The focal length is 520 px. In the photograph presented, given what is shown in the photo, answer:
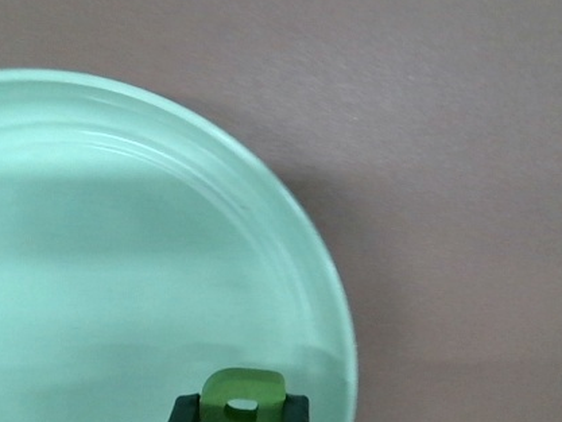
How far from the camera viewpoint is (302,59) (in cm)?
18.1

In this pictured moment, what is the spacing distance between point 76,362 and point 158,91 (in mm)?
101

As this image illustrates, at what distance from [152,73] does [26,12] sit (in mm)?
46

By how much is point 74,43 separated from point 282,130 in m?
0.076

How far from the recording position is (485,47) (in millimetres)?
184

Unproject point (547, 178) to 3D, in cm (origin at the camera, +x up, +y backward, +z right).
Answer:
(1.2, -19.0, 9.7)

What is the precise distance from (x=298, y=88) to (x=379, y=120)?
3.0 centimetres

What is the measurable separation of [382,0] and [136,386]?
0.529 feet

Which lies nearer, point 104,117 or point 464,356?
point 104,117

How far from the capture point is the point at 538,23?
0.184 metres

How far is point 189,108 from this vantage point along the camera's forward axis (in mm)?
181

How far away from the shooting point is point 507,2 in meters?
0.183

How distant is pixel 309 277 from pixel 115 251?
69mm

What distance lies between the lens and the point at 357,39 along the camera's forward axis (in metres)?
0.182

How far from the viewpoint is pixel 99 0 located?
0.176 m

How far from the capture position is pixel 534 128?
0.188m

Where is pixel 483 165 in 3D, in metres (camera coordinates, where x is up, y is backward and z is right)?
(0.016, -0.188, 0.072)

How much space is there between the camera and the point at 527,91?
187 millimetres

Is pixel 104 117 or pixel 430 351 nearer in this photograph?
pixel 104 117

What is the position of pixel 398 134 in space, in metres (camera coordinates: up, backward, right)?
(0.027, -0.186, 0.041)
